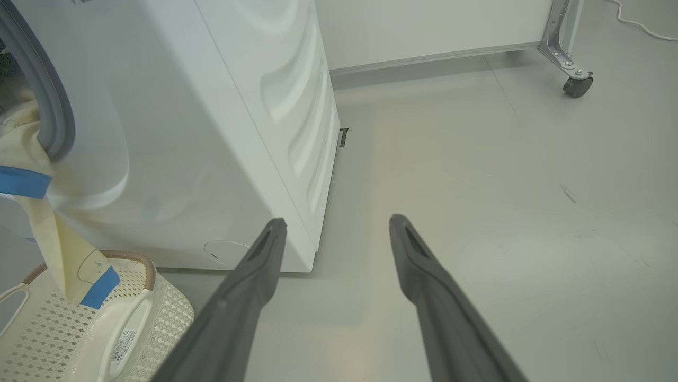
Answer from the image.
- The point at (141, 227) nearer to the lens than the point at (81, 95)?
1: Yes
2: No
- 2
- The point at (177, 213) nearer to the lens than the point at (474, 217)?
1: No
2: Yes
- 2
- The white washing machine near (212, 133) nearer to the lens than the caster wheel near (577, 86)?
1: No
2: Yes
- 2
